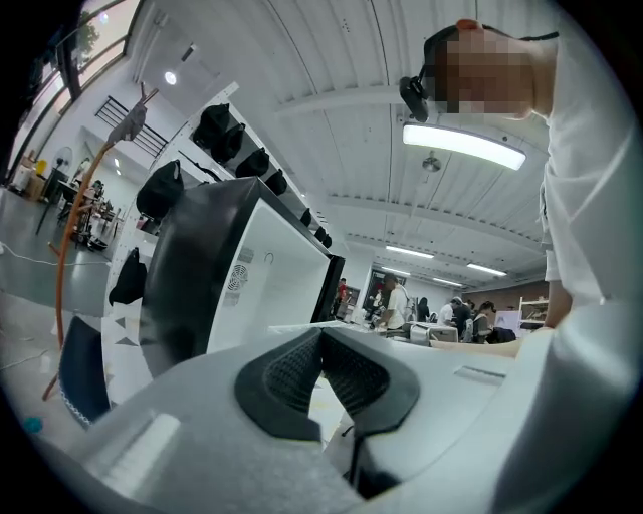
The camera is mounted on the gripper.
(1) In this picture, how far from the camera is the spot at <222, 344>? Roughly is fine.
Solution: About 0.4m.
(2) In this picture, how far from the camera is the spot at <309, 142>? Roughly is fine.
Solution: About 1.8m.
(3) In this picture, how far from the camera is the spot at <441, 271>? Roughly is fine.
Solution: About 3.8m.
